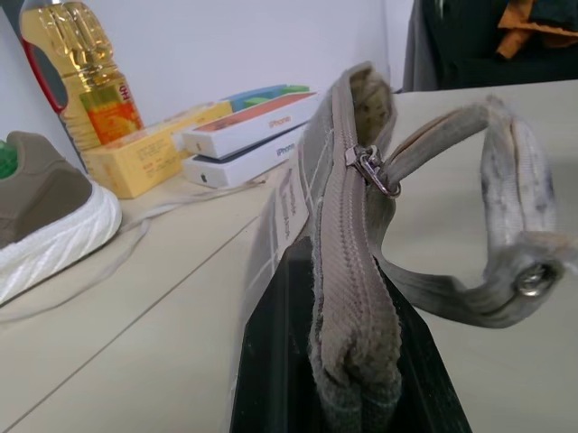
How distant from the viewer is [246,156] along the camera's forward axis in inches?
15.42

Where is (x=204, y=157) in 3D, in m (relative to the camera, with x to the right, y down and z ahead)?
(-0.096, -0.069, 0.418)

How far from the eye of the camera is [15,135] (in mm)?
298

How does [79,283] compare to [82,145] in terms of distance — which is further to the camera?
[82,145]

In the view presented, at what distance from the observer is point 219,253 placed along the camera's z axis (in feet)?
0.899

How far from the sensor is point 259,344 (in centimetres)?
6.3

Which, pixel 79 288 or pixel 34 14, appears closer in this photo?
pixel 79 288

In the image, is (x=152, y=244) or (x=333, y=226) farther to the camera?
(x=152, y=244)

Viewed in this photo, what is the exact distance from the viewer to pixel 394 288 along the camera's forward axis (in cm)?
6.8

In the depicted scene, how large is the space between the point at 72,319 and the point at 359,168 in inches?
9.47

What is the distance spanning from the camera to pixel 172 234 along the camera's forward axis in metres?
0.320

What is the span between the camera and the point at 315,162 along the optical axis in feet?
0.383

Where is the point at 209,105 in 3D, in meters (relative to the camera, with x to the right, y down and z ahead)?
(-0.115, -0.166, 0.532)

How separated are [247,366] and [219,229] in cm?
25.6

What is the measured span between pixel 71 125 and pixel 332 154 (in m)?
0.497

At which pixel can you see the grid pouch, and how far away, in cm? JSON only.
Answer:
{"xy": [348, 234], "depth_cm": 6.7}

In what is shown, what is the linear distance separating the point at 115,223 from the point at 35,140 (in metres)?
0.094

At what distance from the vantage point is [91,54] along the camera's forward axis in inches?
17.99
